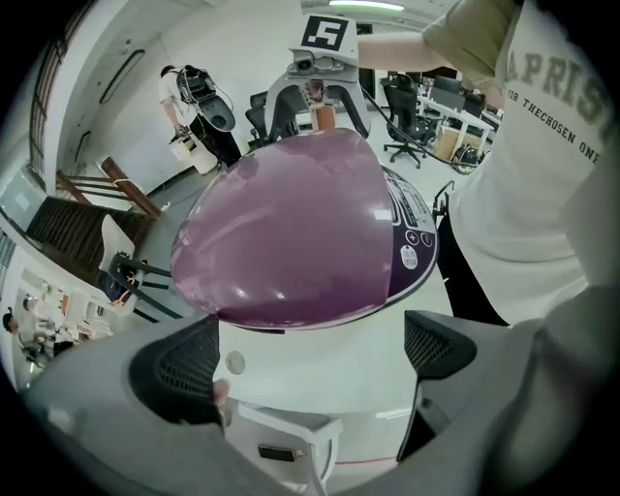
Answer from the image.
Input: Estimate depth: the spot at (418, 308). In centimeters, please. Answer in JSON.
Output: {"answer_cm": 26.4}
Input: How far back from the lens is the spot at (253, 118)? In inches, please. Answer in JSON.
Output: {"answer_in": 51.2}
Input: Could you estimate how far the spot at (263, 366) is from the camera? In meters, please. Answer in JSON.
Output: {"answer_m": 0.254}
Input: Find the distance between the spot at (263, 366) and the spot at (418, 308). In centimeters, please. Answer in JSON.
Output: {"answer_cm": 36.2}
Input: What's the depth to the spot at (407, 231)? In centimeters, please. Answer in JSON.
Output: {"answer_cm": 12.6}
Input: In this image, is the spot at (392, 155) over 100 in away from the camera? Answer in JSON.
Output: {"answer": false}
